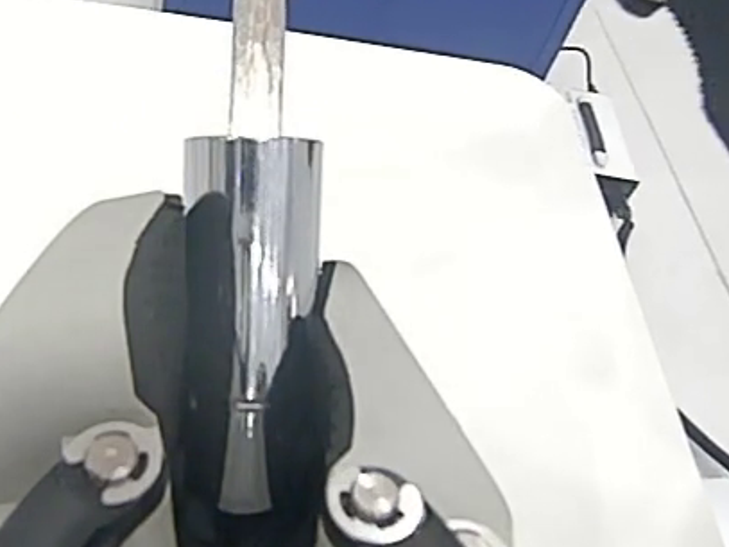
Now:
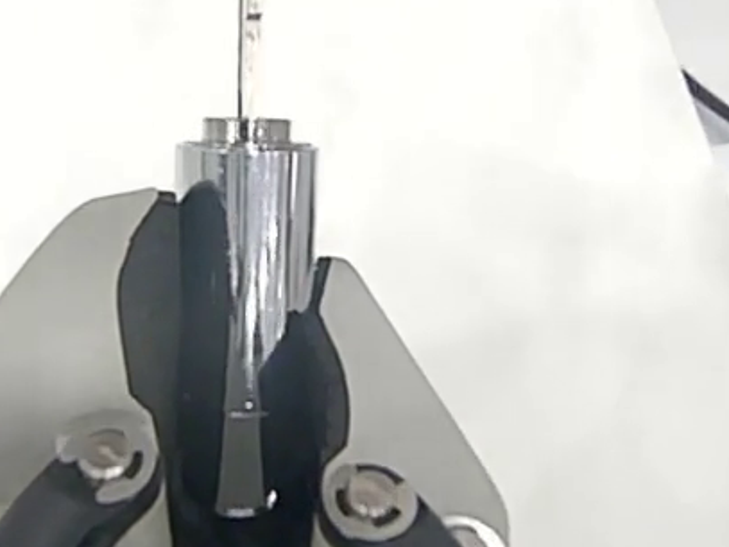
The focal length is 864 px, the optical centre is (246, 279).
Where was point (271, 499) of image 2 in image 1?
moved
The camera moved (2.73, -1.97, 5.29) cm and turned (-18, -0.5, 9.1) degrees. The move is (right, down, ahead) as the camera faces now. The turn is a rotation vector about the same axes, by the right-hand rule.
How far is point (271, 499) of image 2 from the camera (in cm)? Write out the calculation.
Match in image 1: it moved, so can't triangulate
Depth ≈ 11.1 cm
